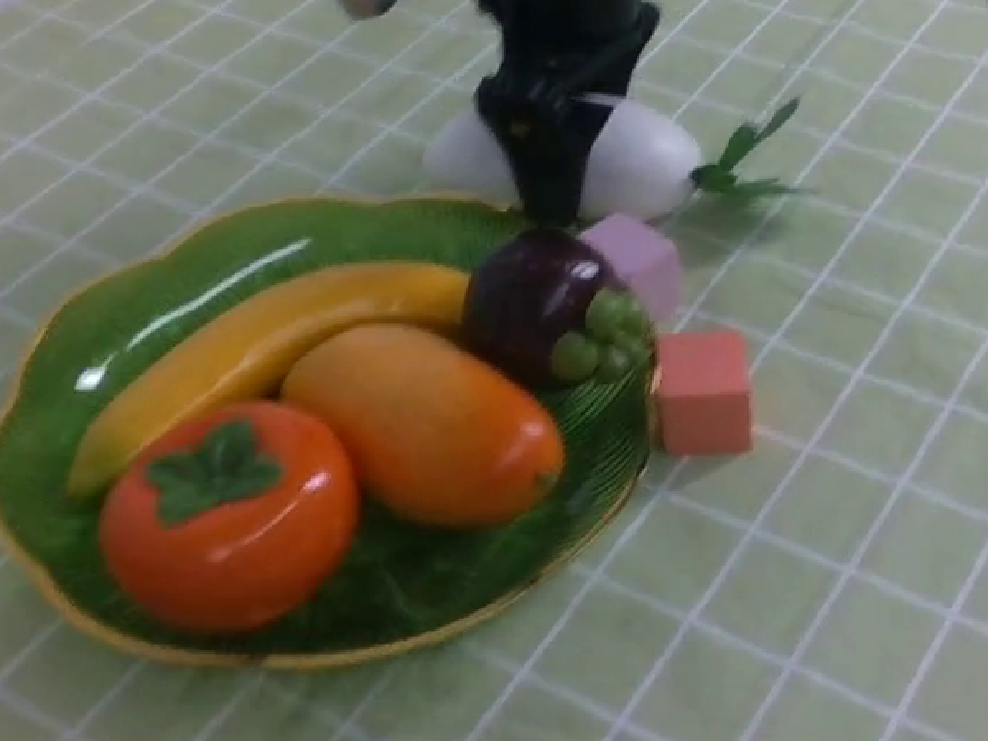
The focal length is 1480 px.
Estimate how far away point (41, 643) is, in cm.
51.3
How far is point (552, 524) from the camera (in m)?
0.523
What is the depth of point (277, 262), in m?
0.616
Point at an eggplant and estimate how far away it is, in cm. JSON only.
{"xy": [559, 326], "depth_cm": 54.1}
